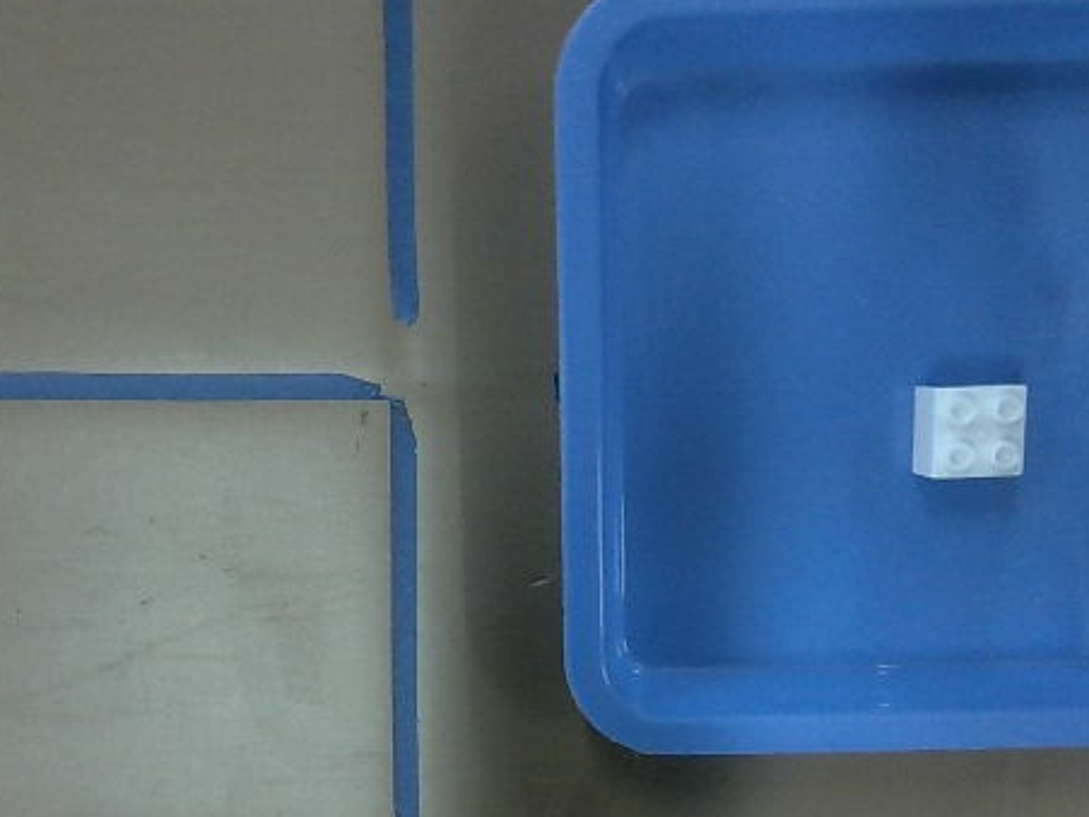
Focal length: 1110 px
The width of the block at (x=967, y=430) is 36 millimetres.
